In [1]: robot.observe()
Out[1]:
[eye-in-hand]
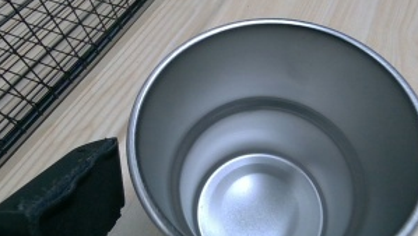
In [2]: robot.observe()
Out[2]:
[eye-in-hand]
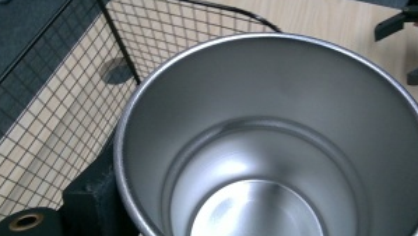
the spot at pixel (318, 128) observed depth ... 96 mm
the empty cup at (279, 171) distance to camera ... 111 mm
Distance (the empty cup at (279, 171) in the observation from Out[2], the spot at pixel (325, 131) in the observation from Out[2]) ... 25 mm
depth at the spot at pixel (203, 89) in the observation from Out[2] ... 91 mm
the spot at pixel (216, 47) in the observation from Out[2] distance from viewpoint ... 84 mm
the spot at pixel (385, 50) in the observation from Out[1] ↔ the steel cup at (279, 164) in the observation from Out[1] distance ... 130 mm
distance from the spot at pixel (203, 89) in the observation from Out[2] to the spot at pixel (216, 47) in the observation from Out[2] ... 13 mm
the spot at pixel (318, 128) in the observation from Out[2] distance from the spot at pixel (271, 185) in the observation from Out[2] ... 31 mm
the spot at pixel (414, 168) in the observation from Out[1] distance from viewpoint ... 69 mm
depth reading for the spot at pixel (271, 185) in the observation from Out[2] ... 114 mm
